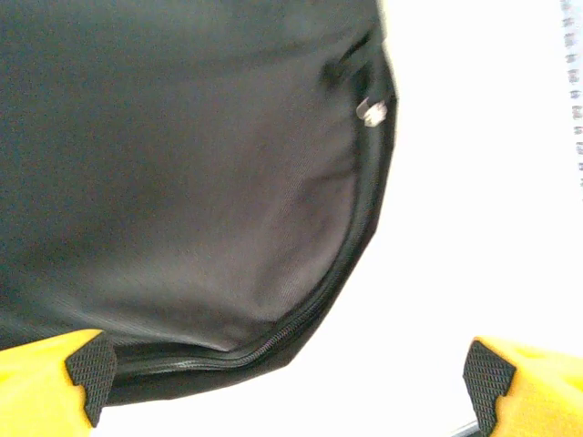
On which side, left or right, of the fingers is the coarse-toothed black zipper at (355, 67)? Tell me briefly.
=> Right.
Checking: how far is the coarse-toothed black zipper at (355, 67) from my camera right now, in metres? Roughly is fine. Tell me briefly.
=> That's 0.23 metres.
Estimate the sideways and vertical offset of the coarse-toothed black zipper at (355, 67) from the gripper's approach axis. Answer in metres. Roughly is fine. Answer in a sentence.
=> Move the gripper 0.04 metres to the right and 0.06 metres up.
